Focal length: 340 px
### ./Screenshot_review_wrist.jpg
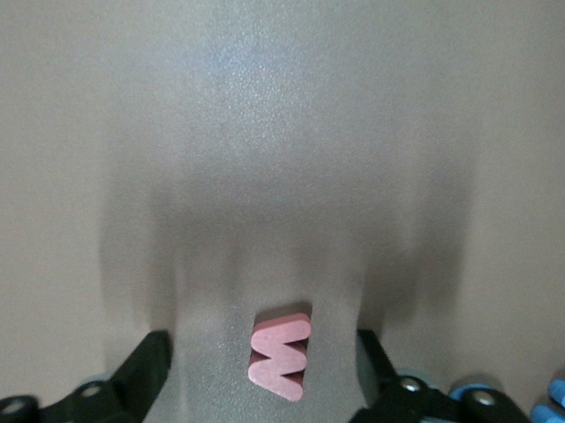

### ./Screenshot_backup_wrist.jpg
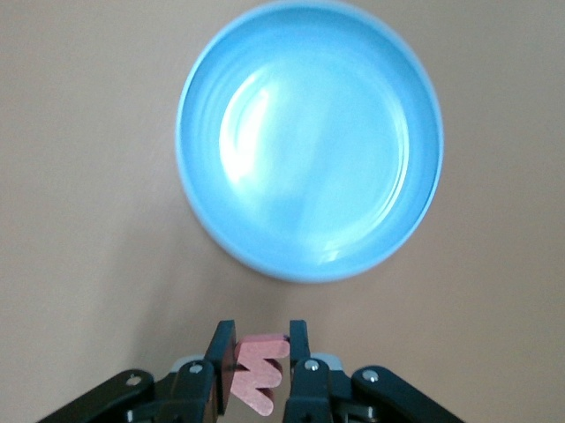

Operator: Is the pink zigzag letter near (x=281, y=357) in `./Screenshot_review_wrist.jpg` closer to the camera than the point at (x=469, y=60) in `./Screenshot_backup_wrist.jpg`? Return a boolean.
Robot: true
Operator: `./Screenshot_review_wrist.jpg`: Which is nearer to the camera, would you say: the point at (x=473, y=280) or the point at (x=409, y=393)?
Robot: the point at (x=409, y=393)
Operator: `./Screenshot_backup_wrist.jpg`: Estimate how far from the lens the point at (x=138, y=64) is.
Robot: 9.5 in
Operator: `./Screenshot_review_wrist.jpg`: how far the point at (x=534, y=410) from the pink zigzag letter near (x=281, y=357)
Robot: 4.6 in
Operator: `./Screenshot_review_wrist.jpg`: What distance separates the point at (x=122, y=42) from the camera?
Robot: 5.4 in
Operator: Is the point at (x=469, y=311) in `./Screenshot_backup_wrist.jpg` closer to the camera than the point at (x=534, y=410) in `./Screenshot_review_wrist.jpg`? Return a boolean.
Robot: false
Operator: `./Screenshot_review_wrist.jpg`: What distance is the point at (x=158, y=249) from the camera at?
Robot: 5.7 in
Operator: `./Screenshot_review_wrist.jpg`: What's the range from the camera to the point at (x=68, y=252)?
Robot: 5.8 in
